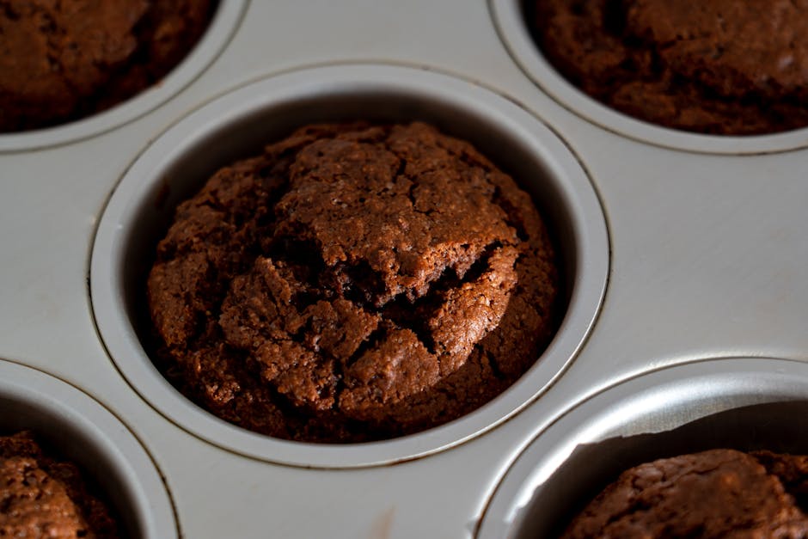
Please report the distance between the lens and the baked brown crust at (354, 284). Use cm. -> Approximately 18.2 cm.
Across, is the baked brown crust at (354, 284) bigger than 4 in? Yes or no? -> No.
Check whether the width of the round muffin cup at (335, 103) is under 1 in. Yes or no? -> No.
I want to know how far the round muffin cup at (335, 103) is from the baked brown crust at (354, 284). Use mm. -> My estimate is 41 mm.
